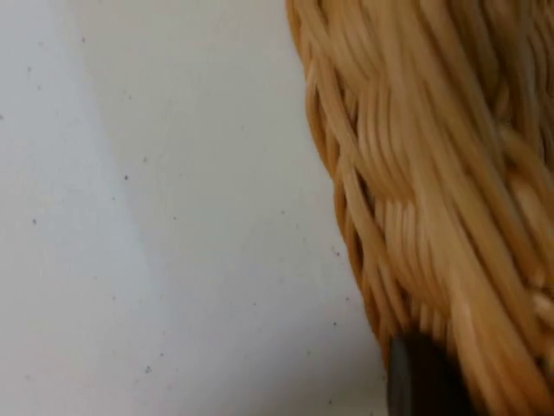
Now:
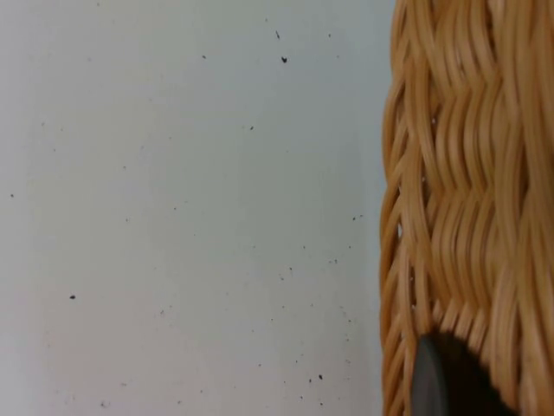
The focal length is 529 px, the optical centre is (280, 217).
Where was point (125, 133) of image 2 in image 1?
[21, 41]
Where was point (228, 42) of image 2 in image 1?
out of view
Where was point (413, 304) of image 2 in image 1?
moved
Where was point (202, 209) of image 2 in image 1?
[203, 162]
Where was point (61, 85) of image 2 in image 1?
out of view
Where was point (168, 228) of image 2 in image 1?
[148, 209]
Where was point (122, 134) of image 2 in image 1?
[15, 45]
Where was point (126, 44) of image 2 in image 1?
out of view
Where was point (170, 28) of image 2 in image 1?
out of view
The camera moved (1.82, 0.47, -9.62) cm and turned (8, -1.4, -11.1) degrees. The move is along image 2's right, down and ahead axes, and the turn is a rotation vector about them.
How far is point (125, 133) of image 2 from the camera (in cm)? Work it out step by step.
Same point in image 1: (21, 41)
Lens distortion: small
Without the rotation = (21, 41) rotated by (-8, 1.4, 11.1) degrees = (77, 79)
Parallax in y = 79 − 133 = -54 px
Pixels from centre = 79 − 217 = -138 px
Depth = (focal length × move down − pixels from centre × move ahead) / parallax = (529 × 0.47 − (-138) × (-9.62)) / (-54) = (248.63 − 1327.56) / (-54) = -1078.93 / (-54) = 20.0 cm
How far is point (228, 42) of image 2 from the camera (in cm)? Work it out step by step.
Same point in image 1: out of view, so can't triangulate
Estimated depth ≈ 22.2 cm
